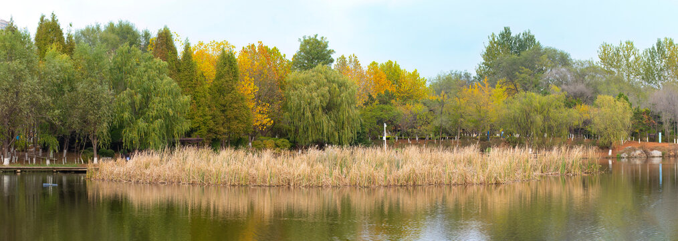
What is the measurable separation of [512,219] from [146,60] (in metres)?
32.8

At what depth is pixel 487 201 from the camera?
1748 centimetres

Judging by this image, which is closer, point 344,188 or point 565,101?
point 344,188

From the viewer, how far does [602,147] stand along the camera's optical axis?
176 ft

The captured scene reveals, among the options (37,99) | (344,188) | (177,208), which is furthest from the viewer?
(37,99)

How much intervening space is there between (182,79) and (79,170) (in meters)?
13.7

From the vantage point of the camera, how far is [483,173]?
77.4 feet

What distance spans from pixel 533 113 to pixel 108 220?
42.0 metres

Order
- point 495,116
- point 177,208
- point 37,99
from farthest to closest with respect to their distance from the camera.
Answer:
point 495,116 > point 37,99 > point 177,208

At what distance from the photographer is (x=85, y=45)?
40.2 metres

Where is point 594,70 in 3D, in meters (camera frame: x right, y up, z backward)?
(34.39, 6.72, -73.19)

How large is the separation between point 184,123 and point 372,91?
1168 inches

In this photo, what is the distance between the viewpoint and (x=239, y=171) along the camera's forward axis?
22.9 meters

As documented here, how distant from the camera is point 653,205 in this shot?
1689 cm

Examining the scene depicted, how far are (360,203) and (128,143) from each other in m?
24.8

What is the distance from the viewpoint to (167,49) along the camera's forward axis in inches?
1815

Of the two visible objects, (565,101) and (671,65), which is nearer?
(565,101)

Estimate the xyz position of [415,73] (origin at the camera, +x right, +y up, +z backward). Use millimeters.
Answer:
(10922, 6630, -77438)

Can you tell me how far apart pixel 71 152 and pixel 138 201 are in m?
29.6

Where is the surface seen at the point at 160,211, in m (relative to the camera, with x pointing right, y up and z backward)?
(-5.12, -2.60, -15.60)

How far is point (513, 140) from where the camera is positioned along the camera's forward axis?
54.4 m

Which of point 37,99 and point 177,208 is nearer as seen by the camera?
point 177,208

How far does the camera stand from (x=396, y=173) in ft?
73.4
